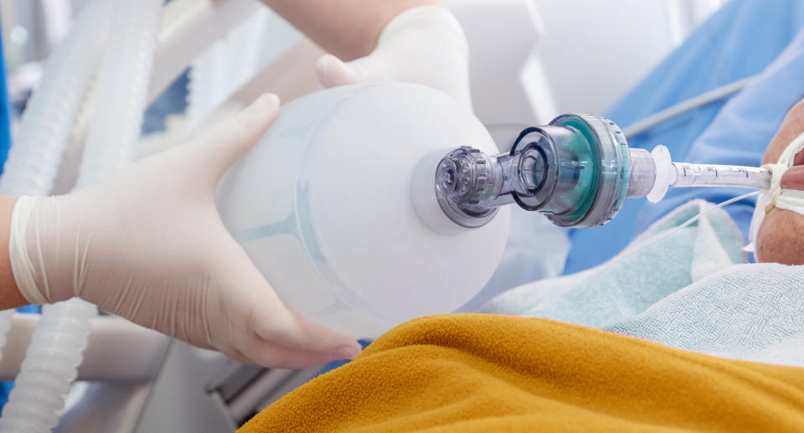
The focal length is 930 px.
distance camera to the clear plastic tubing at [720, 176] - 50.4 cm
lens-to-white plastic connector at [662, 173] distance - 45.2 cm
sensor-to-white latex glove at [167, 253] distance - 51.1 cm
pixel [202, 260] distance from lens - 50.6 cm
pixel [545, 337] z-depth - 40.4 cm
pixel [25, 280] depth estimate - 50.2 cm
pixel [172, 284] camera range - 51.8 cm
